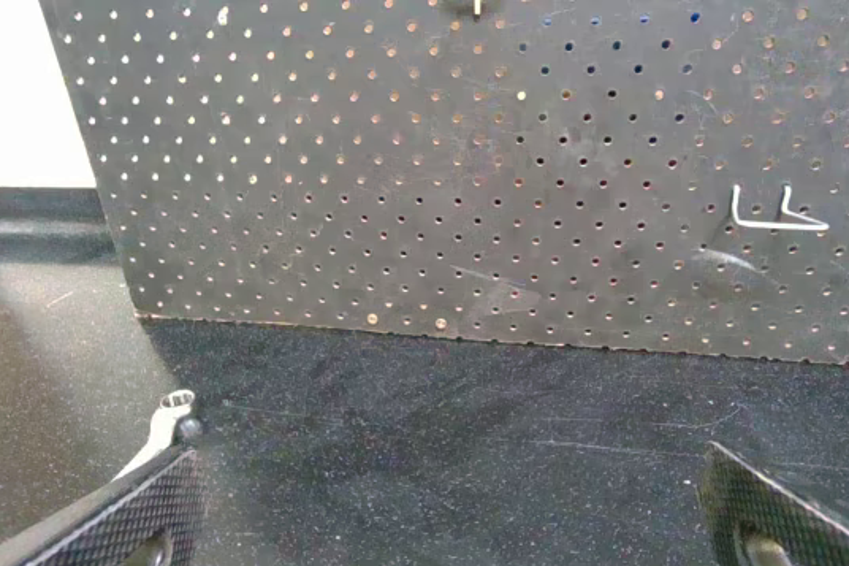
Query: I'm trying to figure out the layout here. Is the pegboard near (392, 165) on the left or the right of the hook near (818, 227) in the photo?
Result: Left
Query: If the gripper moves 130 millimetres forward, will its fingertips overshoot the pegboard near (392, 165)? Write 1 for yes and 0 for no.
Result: 0
